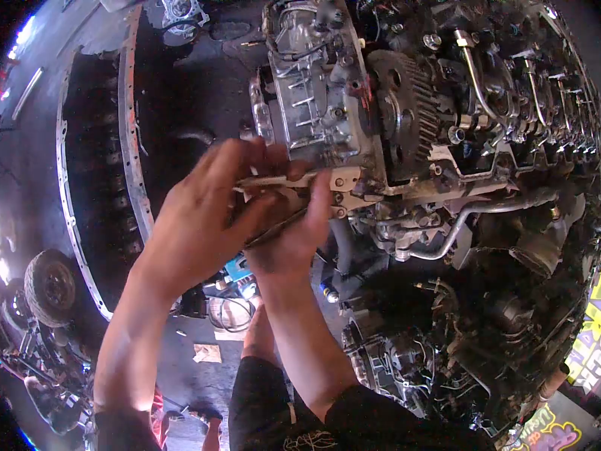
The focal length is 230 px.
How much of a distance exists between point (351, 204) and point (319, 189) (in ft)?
0.166

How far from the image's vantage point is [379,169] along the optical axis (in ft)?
0.799

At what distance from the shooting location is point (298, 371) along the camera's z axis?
0.272 m

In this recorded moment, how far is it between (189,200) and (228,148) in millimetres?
52

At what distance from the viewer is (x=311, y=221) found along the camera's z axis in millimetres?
221

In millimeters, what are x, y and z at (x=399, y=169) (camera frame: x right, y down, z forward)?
(114, -67, 247)

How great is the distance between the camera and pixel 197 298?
58.1 centimetres

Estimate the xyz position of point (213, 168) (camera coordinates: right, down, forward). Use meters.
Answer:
(-0.069, -0.046, 0.171)

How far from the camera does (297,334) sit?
0.259 metres

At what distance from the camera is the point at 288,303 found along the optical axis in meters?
0.250

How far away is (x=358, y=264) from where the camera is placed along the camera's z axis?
46.96 inches

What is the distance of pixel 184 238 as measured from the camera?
6.30 inches

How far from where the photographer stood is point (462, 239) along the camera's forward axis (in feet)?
1.881

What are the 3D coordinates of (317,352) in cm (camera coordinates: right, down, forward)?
(2.0, 15.8, 25.8)

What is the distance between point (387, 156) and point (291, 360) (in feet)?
0.943
